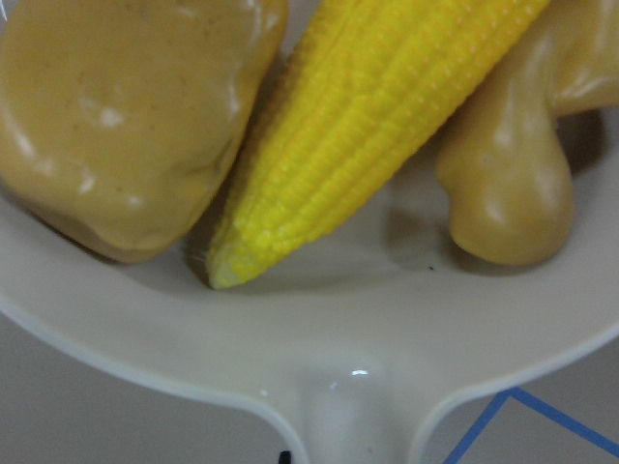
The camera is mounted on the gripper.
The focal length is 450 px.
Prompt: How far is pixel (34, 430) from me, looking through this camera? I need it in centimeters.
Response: 39 cm

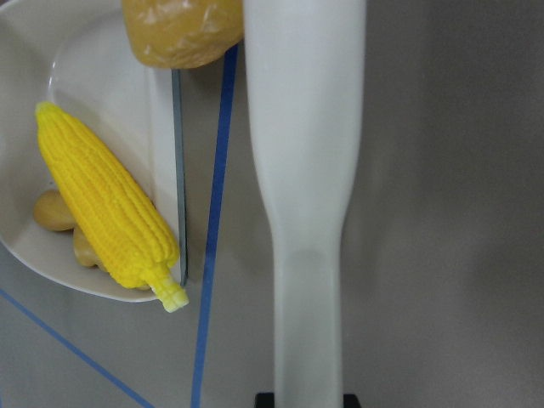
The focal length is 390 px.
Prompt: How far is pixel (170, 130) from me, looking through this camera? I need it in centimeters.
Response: 28 cm

